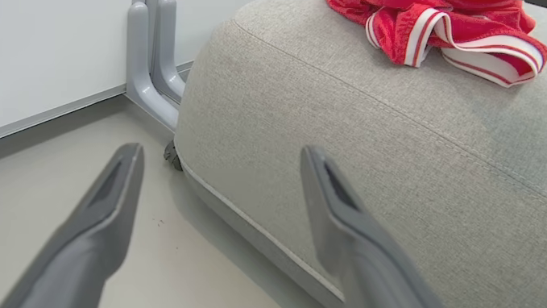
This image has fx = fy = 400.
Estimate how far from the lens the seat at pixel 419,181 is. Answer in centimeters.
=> 37.4 centimeters
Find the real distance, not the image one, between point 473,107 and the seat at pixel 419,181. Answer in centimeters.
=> 8.6 centimeters
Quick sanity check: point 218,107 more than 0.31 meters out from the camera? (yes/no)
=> yes
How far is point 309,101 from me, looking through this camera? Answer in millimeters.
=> 410 millimeters
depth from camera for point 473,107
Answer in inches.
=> 15.2 inches
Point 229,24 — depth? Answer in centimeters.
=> 46.8 centimeters
